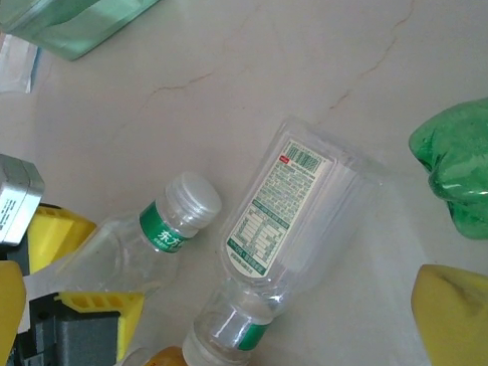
- Which half of the frame is the worse place to drop a tool that must not touch the green bottle at (474,149), right or left?
- right
- Taking max over x of the image's centre point and the green bottle at (474,149), which would be picked, the object or the centre?
- the object
